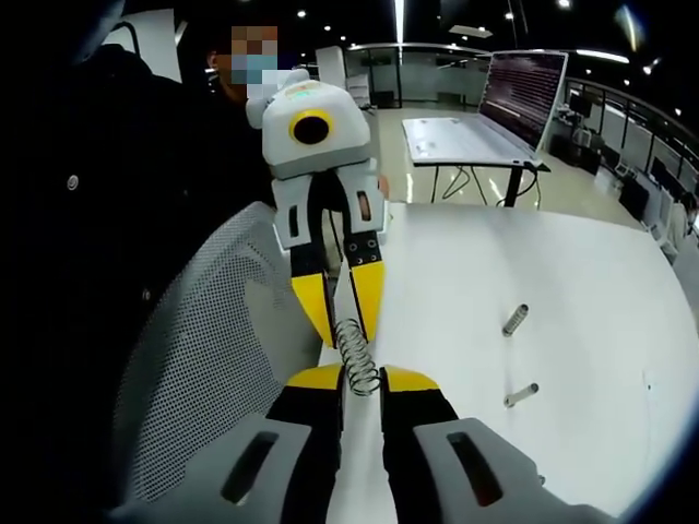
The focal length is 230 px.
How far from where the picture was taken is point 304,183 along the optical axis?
167 millimetres

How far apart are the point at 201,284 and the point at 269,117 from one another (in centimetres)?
16.6

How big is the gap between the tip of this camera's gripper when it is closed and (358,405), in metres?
0.138

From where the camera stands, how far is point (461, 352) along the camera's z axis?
0.255 m

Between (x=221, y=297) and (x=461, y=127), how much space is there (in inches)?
24.58

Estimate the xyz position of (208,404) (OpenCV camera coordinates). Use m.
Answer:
(-0.148, 0.136, 0.162)

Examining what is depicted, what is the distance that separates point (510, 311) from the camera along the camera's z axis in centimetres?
28.0

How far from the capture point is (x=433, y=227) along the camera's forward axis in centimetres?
43.1

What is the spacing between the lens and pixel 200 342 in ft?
0.584

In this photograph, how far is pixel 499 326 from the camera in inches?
10.53

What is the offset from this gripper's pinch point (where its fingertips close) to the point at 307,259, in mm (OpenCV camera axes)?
(-37, -67, 23)

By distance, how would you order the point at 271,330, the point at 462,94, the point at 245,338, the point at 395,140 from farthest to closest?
the point at 462,94 → the point at 395,140 → the point at 271,330 → the point at 245,338

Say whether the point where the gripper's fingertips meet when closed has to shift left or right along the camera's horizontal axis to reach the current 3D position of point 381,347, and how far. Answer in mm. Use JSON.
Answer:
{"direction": "right", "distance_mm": 25}

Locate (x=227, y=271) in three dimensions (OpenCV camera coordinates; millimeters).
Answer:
(-138, 5, 216)

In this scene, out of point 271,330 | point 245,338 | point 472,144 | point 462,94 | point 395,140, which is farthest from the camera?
point 462,94

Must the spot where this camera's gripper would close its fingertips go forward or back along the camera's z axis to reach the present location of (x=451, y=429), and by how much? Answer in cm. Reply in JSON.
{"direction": "back", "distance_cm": 7.4}

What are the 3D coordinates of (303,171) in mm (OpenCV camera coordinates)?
(-42, -72, 163)

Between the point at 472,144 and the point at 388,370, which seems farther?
the point at 472,144

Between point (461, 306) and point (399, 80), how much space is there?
6221 millimetres

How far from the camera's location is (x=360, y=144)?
14.8 centimetres

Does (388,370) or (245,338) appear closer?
(388,370)

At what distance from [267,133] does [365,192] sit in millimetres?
82

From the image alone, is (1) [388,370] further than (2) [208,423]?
No

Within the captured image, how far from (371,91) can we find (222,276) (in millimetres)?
6379

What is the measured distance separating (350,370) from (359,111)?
0.528ft

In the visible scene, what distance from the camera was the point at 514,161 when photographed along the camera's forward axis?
1.033 feet

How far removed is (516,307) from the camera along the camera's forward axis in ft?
0.929
